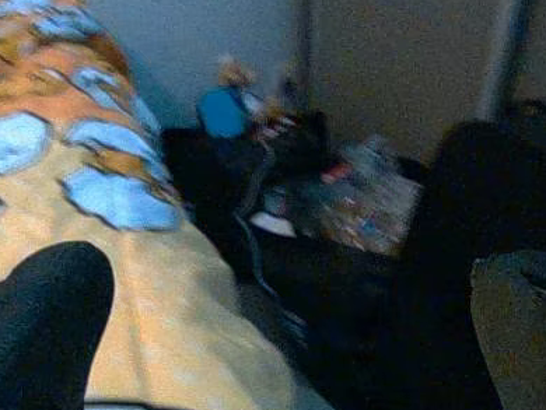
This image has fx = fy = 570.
proximity winner the surface at (228,374) vs the surface at (31,375):
the surface at (31,375)
the surface at (262,143) depth value:
1.23 m
the surface at (462,18) observed depth:
0.94 m
the surface at (132,270)/the surface at (41,297) closer to camera:
the surface at (41,297)
depth at the surface at (528,4):
0.85 m
the surface at (228,374) / the surface at (41,297) distance:
0.29 m
measured distance the surface at (132,270) to the surface at (262,143):
0.84 m
